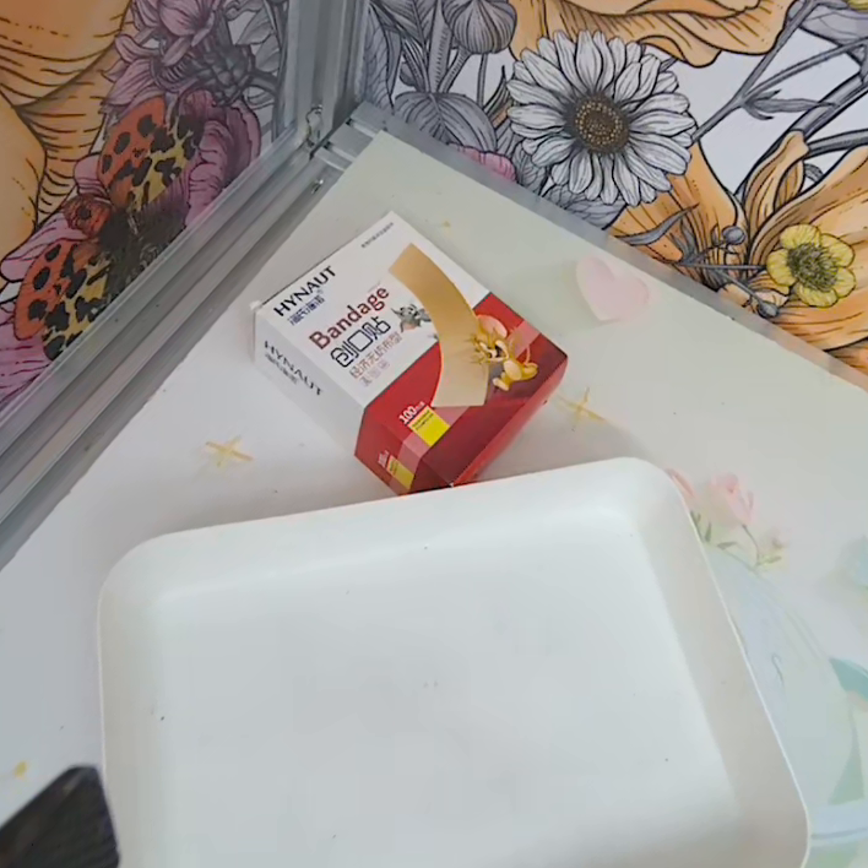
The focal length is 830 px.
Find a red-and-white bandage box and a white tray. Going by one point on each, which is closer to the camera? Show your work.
Red-and-white bandage box: pixel (392, 345), depth ~ 42.3 cm
White tray: pixel (449, 768), depth ~ 35.8 cm
Comparison: 35.8 < 42.3
Closer: white tray
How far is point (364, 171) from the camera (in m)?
0.553
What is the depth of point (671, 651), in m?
0.417
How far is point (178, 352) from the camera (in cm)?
44.8
